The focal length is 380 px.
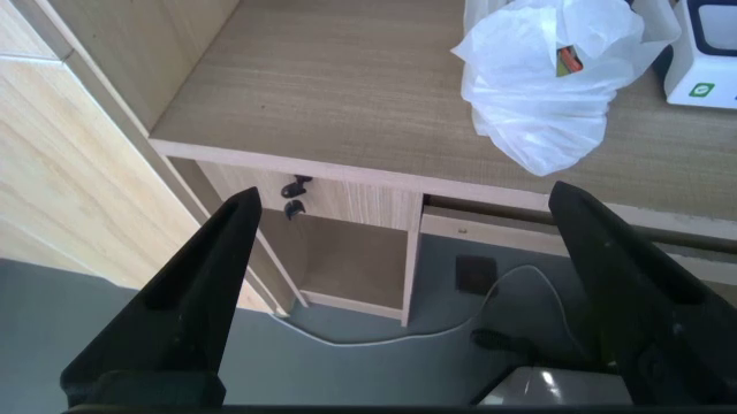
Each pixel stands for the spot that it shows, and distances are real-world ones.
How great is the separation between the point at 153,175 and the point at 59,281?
95.3cm

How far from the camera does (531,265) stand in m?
1.041

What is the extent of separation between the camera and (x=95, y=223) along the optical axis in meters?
0.629

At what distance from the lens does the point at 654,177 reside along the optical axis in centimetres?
36.7

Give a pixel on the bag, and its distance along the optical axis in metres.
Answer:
[547, 79], 0.293 metres

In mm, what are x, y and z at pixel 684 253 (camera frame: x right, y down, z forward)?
(364, 48, 425)

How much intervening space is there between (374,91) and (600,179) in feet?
0.844

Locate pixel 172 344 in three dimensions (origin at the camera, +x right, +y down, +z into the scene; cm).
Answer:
(-3.8, 2.6, 7.3)

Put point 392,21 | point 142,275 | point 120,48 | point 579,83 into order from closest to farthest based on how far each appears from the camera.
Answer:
point 579,83 → point 120,48 → point 392,21 → point 142,275

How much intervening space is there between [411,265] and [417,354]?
40.0 cm

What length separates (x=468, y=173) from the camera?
374 millimetres

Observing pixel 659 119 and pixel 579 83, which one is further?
pixel 659 119

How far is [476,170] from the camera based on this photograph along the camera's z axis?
375mm

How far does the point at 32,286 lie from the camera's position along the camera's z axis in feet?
3.600

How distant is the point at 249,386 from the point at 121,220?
53.5 cm

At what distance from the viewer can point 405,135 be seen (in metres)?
0.402

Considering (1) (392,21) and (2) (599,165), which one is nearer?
(2) (599,165)

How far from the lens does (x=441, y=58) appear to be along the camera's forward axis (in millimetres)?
471
